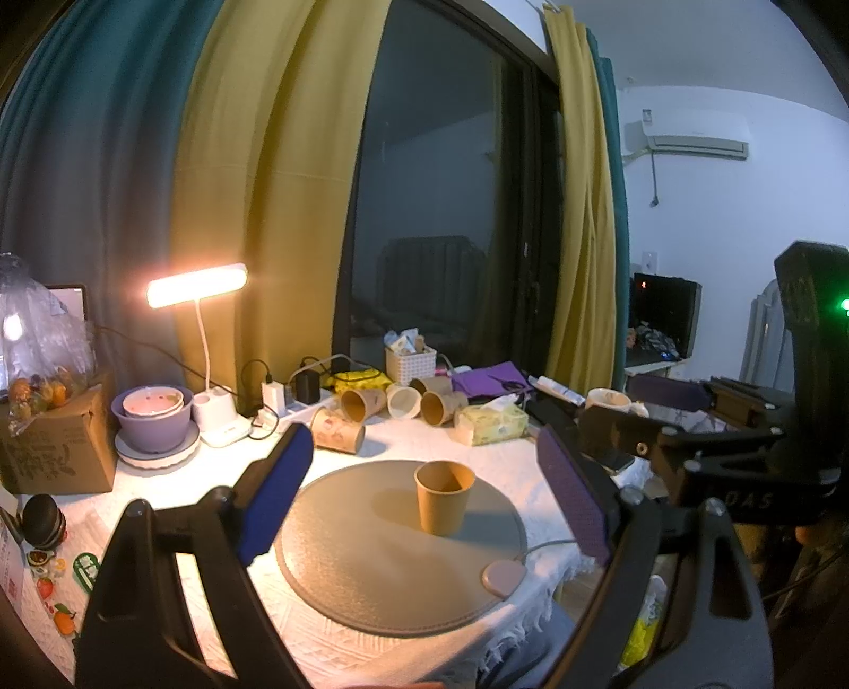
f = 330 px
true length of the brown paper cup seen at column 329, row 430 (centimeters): 9.5
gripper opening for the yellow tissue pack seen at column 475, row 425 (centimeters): 6.8
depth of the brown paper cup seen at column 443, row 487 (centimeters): 38.6
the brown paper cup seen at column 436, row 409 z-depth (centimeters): 66.4
